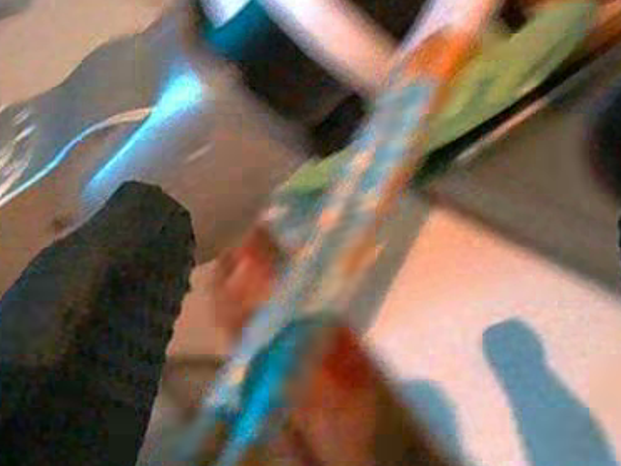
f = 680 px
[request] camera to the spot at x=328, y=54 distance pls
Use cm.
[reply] about 14.1cm
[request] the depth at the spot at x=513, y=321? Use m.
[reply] about 0.218m
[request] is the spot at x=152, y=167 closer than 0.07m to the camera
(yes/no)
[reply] no
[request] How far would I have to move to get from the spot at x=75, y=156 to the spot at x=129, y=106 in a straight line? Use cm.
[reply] about 1.8cm
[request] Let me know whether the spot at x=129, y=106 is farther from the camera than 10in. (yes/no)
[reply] no
